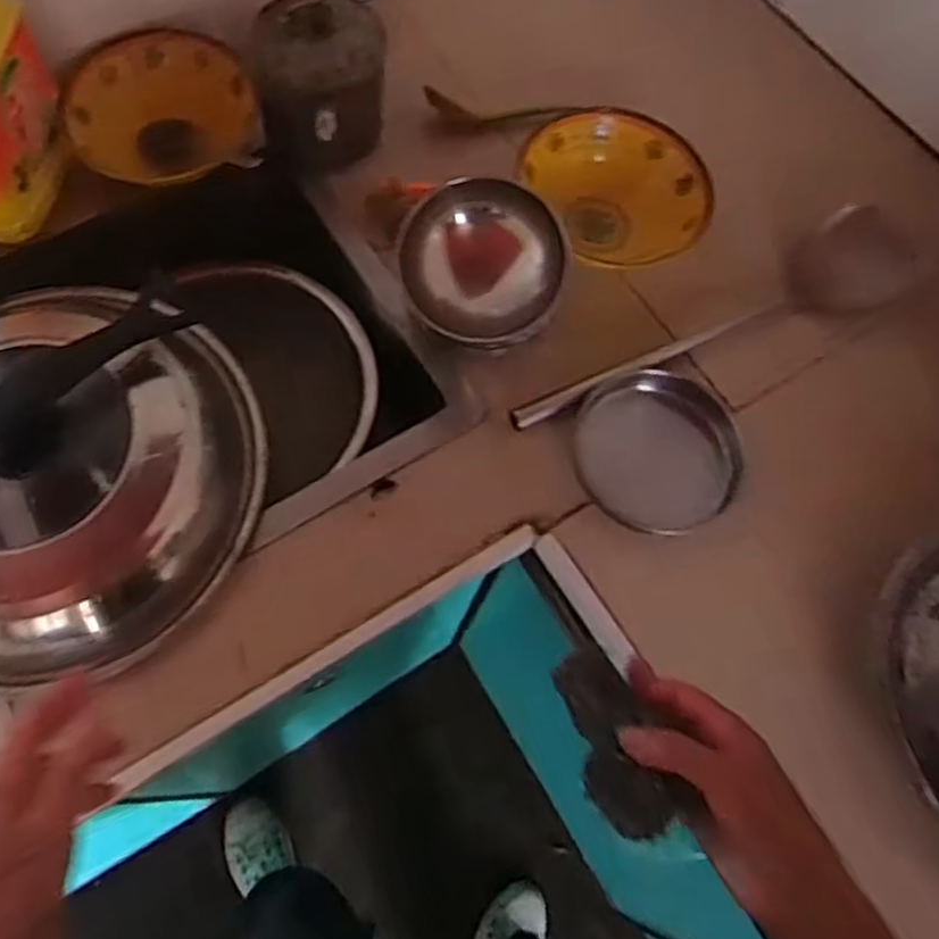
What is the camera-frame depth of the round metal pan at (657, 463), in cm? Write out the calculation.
Edge pixels: (571, 452), (742, 452)
Real span parallel to the image plane: about 13.7 cm
Span in the image = 742 - 571 = 171 px
Focal length: about 810 px
Distance = focal length * real span / span in the image = 810 * 13.7 / 171 = 64.9 cm
